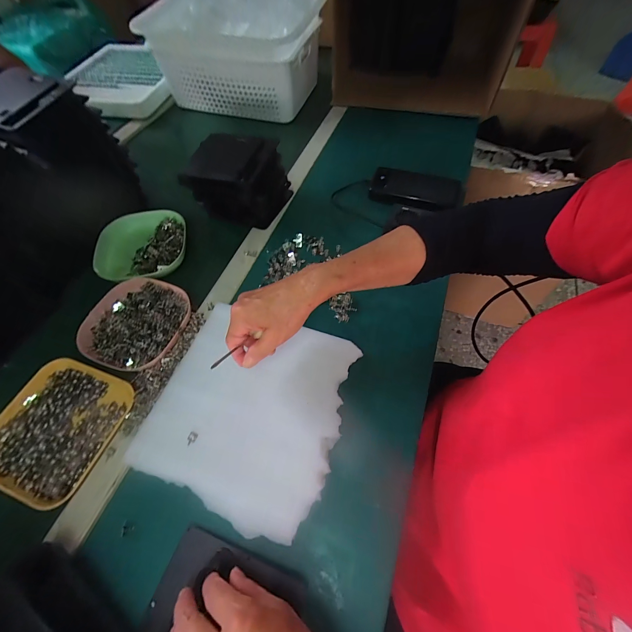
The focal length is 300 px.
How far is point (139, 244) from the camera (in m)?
0.491
